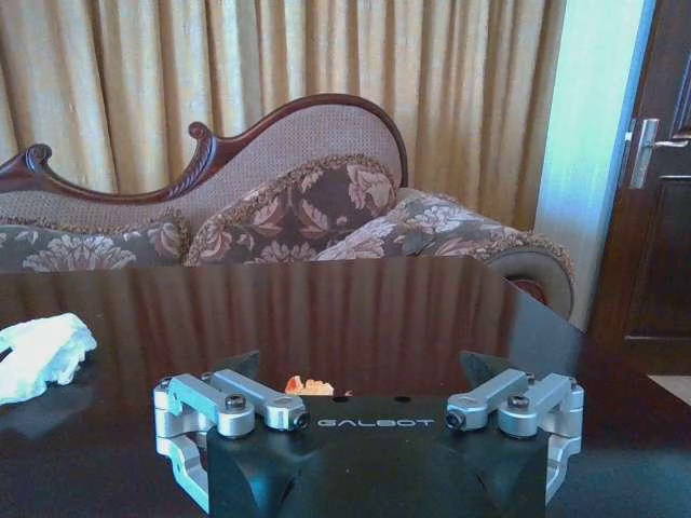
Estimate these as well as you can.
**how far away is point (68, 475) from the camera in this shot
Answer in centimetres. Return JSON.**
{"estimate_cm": 21.5}

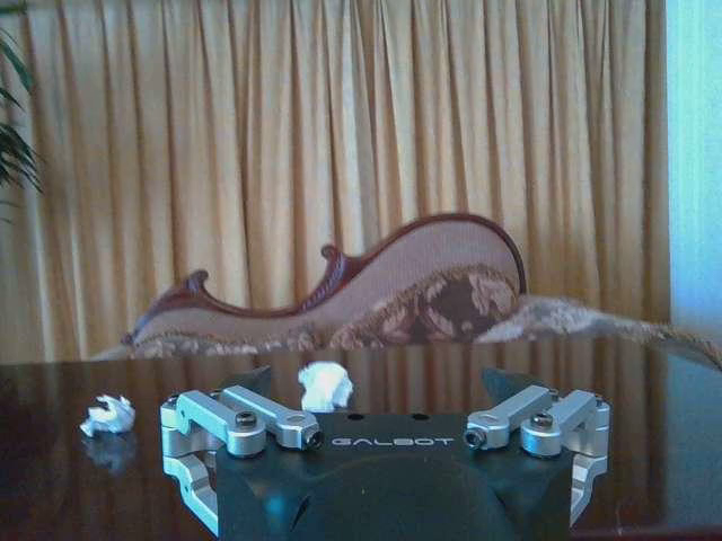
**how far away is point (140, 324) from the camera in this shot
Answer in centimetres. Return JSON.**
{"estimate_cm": 183.8}

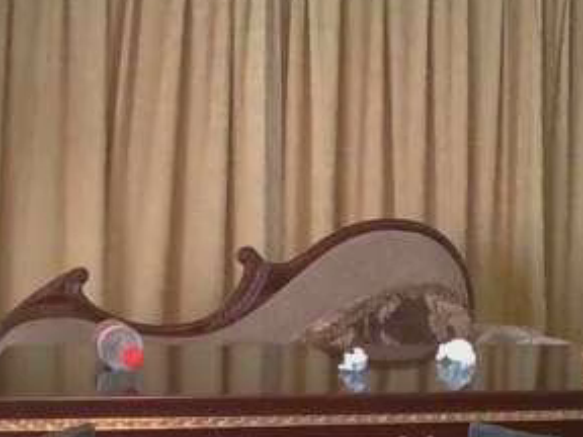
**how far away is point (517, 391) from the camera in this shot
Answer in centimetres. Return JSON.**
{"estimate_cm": 112.1}

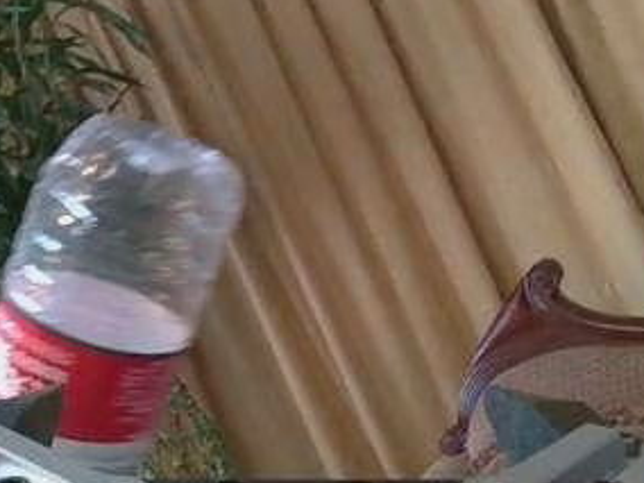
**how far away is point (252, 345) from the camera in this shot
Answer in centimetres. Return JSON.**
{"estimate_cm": 276.0}

